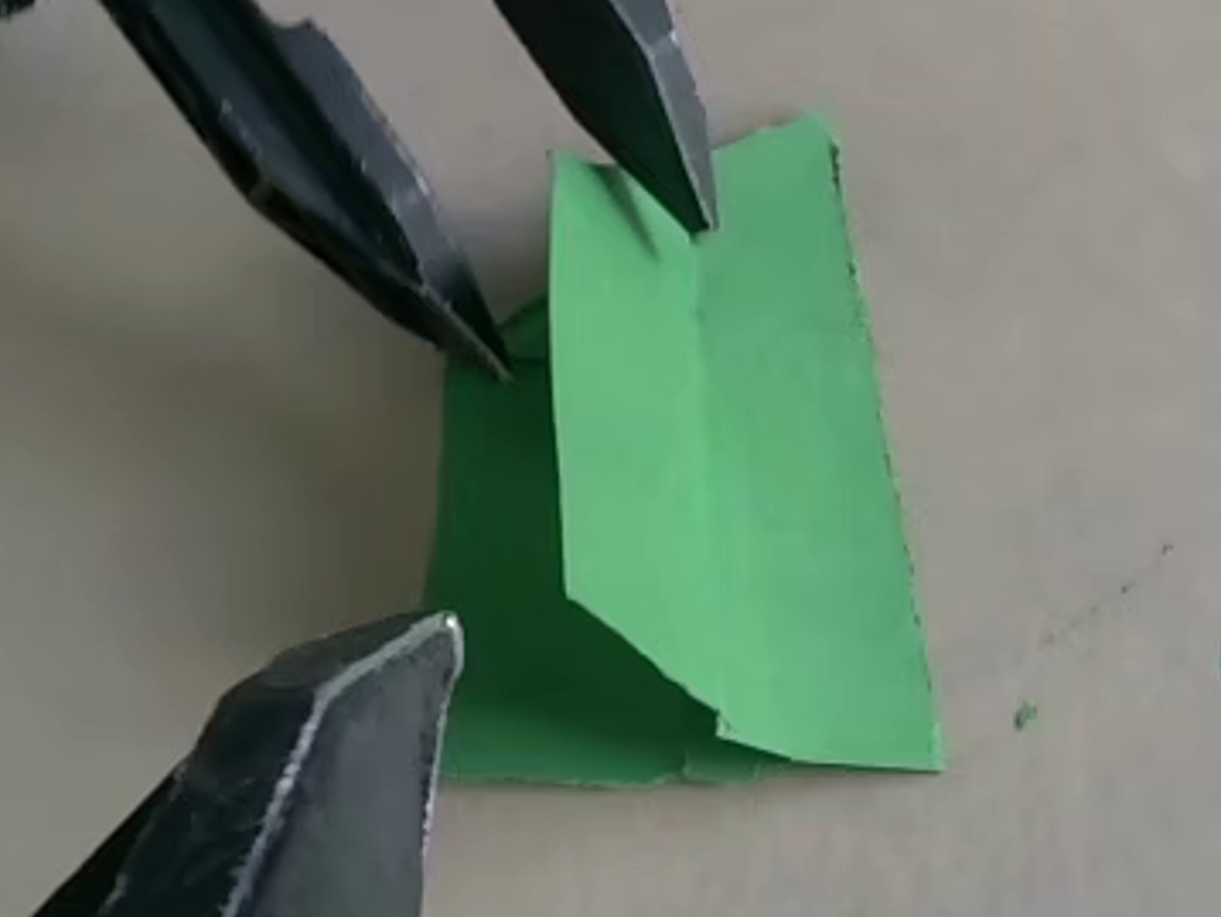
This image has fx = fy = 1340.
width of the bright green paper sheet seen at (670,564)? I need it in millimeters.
69 millimeters

